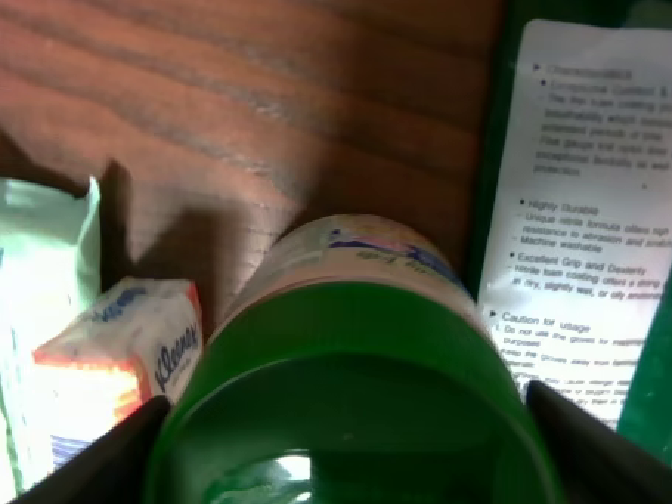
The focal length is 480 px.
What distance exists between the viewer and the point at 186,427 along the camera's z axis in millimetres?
71

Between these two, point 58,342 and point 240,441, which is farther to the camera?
point 58,342

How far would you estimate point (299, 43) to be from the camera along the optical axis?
0.131 meters

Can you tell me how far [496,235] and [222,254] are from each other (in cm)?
8.2

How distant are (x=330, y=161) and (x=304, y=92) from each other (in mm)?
20

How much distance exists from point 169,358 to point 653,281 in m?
0.132

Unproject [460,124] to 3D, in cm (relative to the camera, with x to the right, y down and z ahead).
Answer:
(3.5, -3.6, 13.4)

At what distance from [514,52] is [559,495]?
0.340 feet

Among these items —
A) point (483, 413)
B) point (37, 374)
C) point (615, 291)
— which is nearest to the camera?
point (483, 413)

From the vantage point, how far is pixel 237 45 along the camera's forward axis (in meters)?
0.132

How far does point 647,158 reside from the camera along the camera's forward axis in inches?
4.80

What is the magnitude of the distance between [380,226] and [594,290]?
6.3 cm

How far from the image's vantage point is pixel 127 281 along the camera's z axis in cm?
14.8

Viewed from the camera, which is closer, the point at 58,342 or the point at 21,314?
the point at 58,342

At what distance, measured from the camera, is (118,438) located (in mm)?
76

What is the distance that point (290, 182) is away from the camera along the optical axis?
142mm

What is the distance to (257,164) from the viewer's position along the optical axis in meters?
0.141

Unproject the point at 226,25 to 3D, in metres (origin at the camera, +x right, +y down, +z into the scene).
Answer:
(-0.030, -0.061, 0.130)

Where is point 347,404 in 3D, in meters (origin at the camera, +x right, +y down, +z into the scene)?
(0.002, 0.022, 0.069)

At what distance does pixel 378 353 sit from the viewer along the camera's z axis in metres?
0.068

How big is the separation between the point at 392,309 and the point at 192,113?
0.299ft

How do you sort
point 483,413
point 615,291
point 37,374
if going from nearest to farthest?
1. point 483,413
2. point 37,374
3. point 615,291
